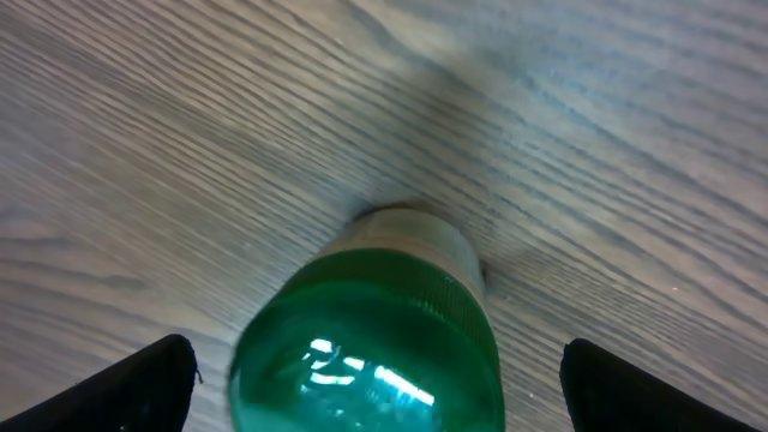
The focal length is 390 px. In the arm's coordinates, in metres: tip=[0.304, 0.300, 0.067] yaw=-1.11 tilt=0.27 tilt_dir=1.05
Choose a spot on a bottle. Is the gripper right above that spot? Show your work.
Bottle: pixel (366, 353)
Going straight down, the gripper lands at: (379, 356)
Error right in the picture: about -0.001 m
Error up in the picture: about 0.009 m
Picture right, in the arm's axes = (cos(yaw), sin(yaw)) = (cos(-1.11), sin(-1.11)) = (0.445, -0.896)
Picture up, in the arm's axes = (-sin(yaw), cos(yaw)) = (0.896, 0.445)
Move = error right * picture right + error up * picture up = -0.001 * (0.445, -0.896) + 0.009 * (0.896, 0.445) = (0.008, 0.005) m
Goal = tip + move = (0.304, 0.300) + (0.008, 0.005) = (0.312, 0.305) m
Distance to move = sqrt(0.008^2 + 0.005^2) = 0.009 m
Lined up (within 0.02 m)? 0.009 < 0.02, so yes
